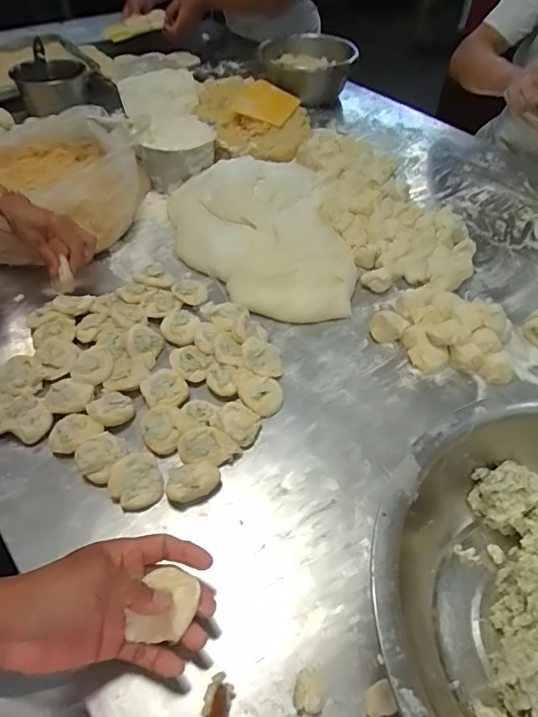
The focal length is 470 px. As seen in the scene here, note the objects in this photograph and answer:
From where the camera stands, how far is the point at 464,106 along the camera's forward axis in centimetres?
151.0

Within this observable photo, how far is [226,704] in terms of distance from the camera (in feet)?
1.259

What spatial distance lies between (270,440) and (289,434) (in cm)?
2.4

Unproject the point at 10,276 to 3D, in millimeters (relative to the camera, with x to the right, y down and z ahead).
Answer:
(-416, -133, 788)

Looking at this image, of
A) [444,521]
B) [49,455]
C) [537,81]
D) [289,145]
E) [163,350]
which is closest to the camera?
[444,521]

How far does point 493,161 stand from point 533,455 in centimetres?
81.6

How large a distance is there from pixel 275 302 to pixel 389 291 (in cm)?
18.2

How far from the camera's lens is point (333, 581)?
1.509ft

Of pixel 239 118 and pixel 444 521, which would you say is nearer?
pixel 444 521

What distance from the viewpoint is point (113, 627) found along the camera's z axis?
0.393 metres

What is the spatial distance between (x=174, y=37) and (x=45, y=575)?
1.584 metres

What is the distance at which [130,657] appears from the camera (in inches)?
15.35

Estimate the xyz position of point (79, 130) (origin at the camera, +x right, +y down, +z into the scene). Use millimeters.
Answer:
(-345, -417, 887)

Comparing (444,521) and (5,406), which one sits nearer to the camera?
(444,521)

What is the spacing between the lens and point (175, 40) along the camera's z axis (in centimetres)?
148.6

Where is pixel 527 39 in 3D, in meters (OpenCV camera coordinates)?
(0.620, -0.765, 1.114)

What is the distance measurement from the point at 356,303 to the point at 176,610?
0.497 meters

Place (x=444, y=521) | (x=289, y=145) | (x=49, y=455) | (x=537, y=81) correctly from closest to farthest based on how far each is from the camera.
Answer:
1. (x=444, y=521)
2. (x=49, y=455)
3. (x=537, y=81)
4. (x=289, y=145)

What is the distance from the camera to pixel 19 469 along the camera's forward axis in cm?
53.8

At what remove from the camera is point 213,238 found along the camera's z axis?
76.2cm

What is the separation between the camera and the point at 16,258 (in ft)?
2.540

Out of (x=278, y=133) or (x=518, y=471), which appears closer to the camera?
(x=518, y=471)

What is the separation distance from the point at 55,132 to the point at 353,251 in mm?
582
